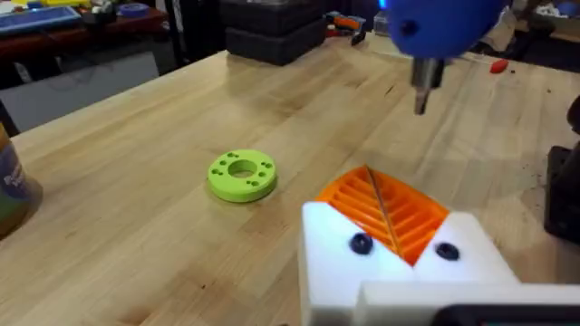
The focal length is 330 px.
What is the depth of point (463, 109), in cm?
60.5
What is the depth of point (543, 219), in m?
0.39
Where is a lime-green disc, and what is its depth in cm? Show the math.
Position in the image: (242, 170)
Edge pixels: (207, 176), (275, 176)
Apparent span = 275 − 207 = 68 px
Physical span ≈ 8.5 cm
Depth = focal length × physical span / apparent span = 330 × 8.5 / 68 = 41.2 cm
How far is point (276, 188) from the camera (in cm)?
42.7
